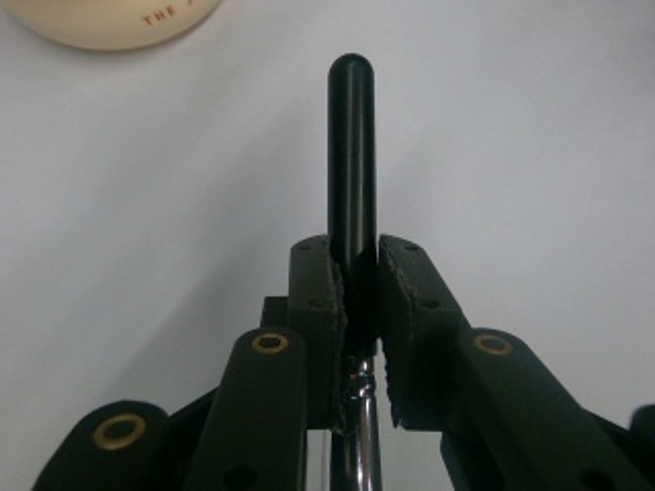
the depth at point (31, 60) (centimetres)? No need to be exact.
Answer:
17 centimetres
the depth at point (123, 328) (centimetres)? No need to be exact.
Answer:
15 centimetres
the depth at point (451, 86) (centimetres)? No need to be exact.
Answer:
18 centimetres
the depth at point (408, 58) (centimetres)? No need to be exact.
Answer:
18 centimetres
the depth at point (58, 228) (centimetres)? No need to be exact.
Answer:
16 centimetres
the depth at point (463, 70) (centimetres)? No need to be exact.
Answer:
19 centimetres
